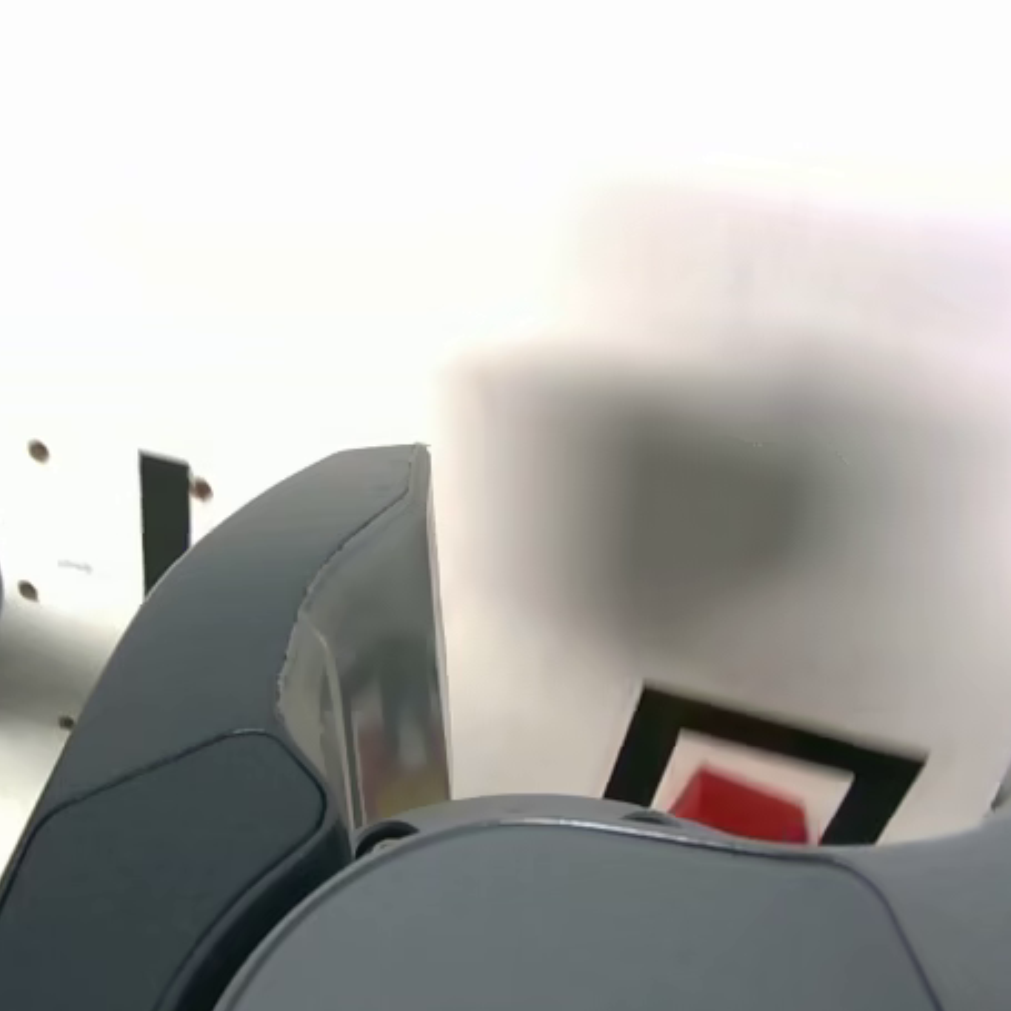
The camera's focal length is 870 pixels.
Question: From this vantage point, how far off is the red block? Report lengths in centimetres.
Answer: 32.0 cm

